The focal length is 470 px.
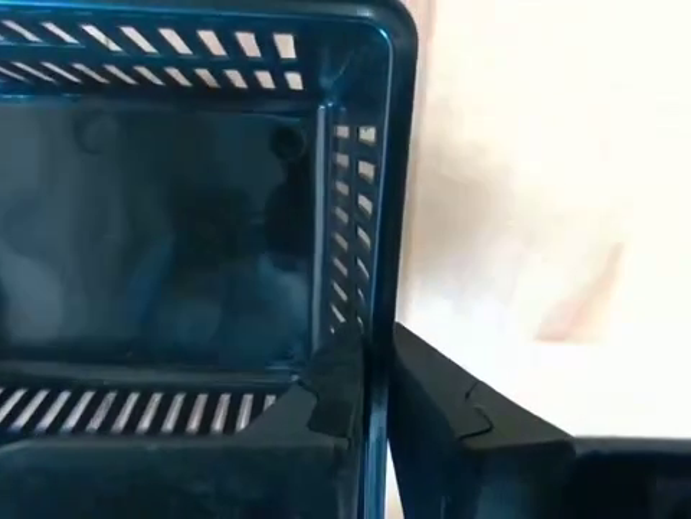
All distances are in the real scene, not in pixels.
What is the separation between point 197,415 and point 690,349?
179mm

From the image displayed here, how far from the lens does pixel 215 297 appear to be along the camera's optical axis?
6.31 inches

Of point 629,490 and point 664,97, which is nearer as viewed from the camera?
point 629,490

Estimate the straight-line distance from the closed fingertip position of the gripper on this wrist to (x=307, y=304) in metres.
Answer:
0.06

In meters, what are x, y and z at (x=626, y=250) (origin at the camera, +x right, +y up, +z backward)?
(0.097, 0.003, -0.162)

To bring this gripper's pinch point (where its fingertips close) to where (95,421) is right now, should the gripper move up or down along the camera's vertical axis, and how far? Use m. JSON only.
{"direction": "down", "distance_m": 0.032}

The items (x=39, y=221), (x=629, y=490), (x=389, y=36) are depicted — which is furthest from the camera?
(x=39, y=221)

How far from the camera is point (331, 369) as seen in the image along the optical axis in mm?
78

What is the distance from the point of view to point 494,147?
14.9 centimetres

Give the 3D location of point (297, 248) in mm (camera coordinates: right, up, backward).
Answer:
(-16, 4, -159)

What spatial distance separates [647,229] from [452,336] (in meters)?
0.08

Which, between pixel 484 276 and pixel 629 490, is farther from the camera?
pixel 484 276

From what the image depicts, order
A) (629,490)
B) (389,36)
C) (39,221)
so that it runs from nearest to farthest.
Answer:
(629,490) → (389,36) → (39,221)

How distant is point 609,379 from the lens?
173mm

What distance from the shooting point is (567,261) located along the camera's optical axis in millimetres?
160

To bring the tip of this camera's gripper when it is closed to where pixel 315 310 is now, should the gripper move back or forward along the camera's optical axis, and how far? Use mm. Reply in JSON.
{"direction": "forward", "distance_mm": 55}

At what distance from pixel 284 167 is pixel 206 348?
69 mm

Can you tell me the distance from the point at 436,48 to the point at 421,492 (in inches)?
4.78

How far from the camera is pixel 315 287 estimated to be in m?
0.16

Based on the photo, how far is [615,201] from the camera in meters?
0.16

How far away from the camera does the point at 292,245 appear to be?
159 mm

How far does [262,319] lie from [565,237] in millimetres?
107

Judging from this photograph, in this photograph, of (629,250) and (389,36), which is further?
(629,250)

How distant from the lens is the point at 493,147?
0.15m

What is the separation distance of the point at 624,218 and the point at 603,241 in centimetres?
1.0

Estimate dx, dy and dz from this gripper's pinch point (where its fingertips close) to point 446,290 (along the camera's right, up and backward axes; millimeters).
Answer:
(26, 10, -48)

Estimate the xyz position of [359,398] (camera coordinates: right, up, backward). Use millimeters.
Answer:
(2, -21, -70)
